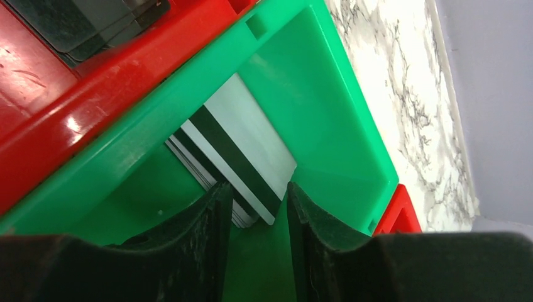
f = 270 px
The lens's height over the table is 5.9 inches.
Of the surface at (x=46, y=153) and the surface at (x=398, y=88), the surface at (x=398, y=88) is lower.
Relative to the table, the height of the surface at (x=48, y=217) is 2.6 inches.
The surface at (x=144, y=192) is 0.0 inches above the table.
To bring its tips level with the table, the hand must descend 1.2 inches.
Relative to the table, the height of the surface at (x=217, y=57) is 2.9 inches.
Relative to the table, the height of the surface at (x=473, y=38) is 1.1 inches.
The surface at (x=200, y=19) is 2.8 inches above the table.
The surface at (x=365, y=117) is 3.1 inches above the table.
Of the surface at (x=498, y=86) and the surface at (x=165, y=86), the surface at (x=165, y=86) is higher.
